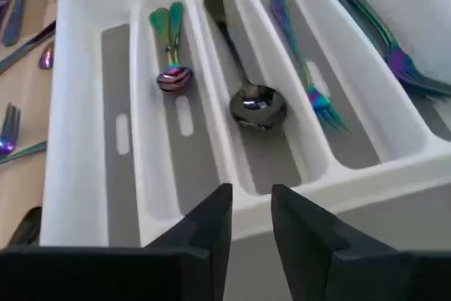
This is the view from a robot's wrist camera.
Prompt: In a mirrored, selfie-style preview of this shot, which way from the iridescent spoon near [175, 77] is the dark spoon near [257, 104]: left or right? Return JSON.
Response: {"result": "left"}

Prompt: To push the iridescent spoon near [175, 77] closer to the dark spoon near [257, 104], which way in the camera image should the gripper shove it, right or left? Return JSON.
Response: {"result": "right"}

